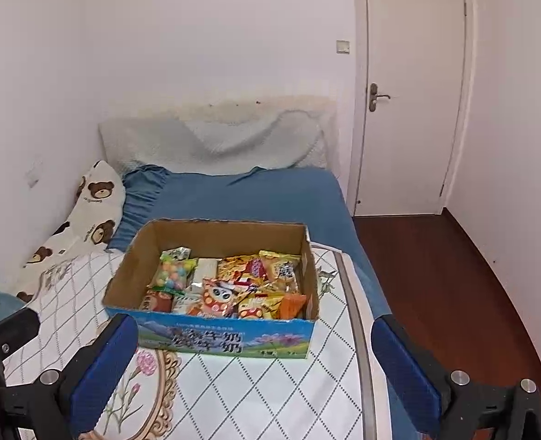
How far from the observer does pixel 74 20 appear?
3.453 feet

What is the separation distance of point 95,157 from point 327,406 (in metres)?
1.76

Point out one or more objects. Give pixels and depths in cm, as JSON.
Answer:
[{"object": "snack packets", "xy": [226, 290], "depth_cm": 44.8}, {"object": "bed", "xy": [255, 198], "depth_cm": 144.5}, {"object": "cardboard box", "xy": [209, 338], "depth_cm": 38.6}]

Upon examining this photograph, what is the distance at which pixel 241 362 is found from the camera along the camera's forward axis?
40.6 centimetres

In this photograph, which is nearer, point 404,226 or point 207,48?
point 207,48

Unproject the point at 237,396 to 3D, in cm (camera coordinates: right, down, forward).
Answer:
(-4.5, 26.1, 36.1)

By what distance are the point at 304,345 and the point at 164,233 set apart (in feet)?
1.18

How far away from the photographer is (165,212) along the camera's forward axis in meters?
1.37

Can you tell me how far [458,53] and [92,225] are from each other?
2.34 metres

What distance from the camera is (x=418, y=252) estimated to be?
1.67 meters

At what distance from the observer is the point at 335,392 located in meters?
0.36

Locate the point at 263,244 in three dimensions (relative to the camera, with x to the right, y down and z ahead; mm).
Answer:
(-15, 51, 578)

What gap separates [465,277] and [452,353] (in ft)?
1.91

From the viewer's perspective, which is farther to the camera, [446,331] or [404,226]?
[404,226]

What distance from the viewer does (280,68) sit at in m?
1.43

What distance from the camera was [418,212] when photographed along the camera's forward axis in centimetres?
197.9

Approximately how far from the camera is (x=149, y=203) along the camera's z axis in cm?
142.3

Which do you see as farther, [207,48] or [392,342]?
[207,48]
